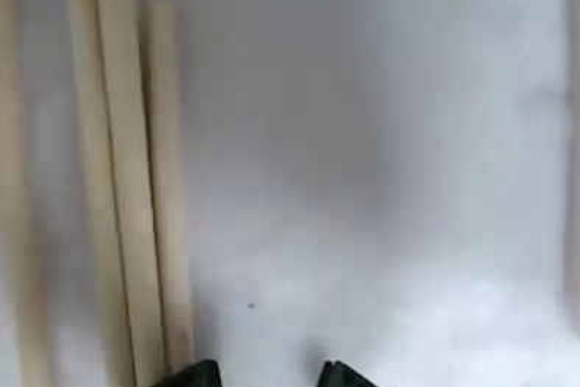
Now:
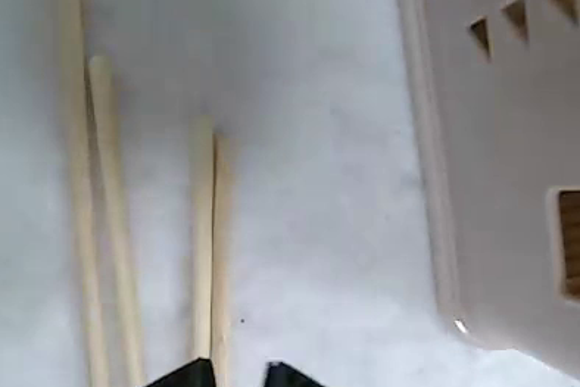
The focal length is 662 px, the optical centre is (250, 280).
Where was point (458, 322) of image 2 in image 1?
out of view
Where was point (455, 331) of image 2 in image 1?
out of view
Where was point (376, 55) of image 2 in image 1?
out of view
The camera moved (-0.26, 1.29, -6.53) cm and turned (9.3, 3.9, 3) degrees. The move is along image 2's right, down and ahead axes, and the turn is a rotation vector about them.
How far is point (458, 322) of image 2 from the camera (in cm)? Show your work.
Same point in image 1: out of view, so can't triangulate
Estimated depth ~ 19.5 cm
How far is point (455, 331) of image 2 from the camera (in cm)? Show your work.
Same point in image 1: out of view, so can't triangulate
Estimated depth ~ 19.6 cm
